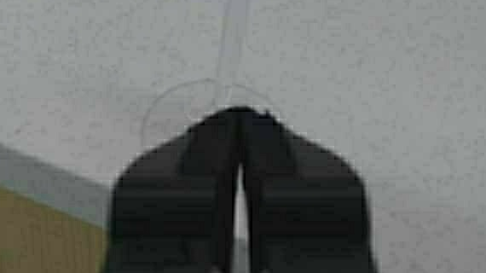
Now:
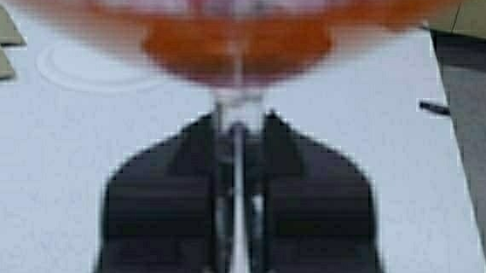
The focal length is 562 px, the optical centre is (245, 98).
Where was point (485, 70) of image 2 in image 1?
out of view
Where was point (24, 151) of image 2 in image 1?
out of view
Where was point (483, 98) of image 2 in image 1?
out of view
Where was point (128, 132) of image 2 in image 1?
out of view
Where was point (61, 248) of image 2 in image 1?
out of view
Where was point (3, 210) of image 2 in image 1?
out of view
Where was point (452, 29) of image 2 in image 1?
out of view
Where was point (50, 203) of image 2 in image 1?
out of view
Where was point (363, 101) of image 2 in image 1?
out of view
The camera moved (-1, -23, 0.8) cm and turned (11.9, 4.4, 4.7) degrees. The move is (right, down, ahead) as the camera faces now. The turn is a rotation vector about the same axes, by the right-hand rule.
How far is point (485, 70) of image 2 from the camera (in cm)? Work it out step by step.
Same point in image 1: out of view, so can't triangulate
Estimated depth ≈ 309.2 cm
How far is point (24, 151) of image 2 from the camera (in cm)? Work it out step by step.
Same point in image 1: out of view, so can't triangulate
Estimated depth ≈ 62.8 cm
